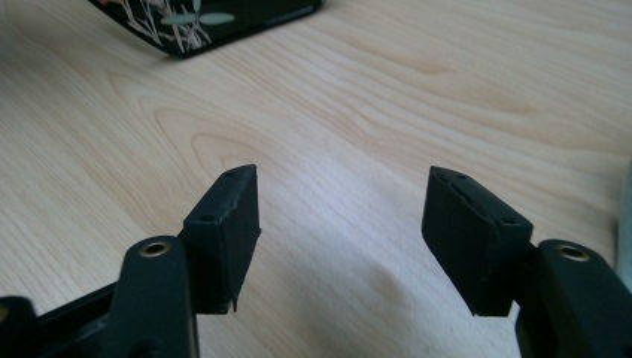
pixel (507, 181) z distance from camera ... 146 millimetres
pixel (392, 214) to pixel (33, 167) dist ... 164 millimetres
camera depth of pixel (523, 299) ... 70 millimetres
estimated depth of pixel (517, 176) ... 148 millimetres
